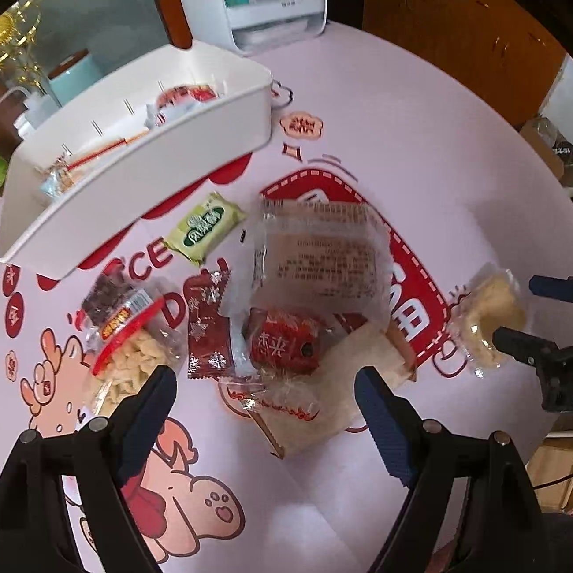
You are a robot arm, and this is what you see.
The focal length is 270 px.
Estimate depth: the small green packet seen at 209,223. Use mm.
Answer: roughly 222 millimetres
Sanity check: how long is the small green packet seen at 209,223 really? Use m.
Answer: roughly 0.062 metres
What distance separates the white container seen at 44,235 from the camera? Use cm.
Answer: roughly 18.2 centimetres
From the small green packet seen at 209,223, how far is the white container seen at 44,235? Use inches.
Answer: roughly 6.1 inches
